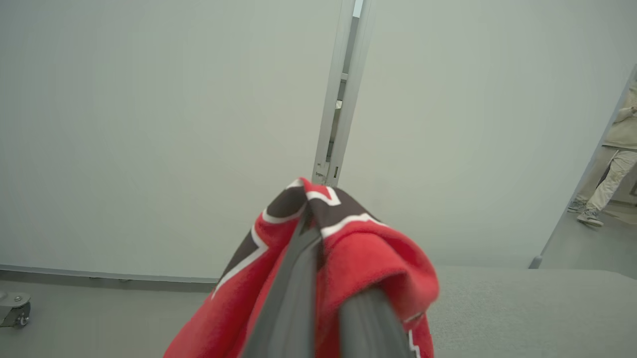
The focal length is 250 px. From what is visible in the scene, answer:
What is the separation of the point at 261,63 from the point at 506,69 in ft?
2.37

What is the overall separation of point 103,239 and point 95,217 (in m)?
0.08

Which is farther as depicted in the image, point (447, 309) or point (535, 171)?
point (535, 171)

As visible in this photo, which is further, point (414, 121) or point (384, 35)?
point (414, 121)

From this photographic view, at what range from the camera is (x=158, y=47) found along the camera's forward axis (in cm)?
56.1

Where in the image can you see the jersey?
[368, 253]

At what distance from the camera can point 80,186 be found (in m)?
0.64

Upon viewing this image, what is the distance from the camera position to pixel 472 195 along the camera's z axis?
0.86 m

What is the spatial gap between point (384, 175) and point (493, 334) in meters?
0.48

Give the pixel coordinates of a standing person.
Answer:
(612, 164)

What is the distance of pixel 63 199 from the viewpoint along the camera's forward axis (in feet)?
2.11

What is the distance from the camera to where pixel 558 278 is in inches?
23.87

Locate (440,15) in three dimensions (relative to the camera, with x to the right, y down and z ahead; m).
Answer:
(0.324, -0.431, 0.633)

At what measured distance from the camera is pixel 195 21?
21.86 inches

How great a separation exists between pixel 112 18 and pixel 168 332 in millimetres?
790

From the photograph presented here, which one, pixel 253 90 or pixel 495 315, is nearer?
pixel 495 315

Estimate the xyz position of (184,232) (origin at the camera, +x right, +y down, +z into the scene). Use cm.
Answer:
(-40.3, 16.7, 73.6)

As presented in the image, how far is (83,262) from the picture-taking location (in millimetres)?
713

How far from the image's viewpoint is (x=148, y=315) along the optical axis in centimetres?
68.2
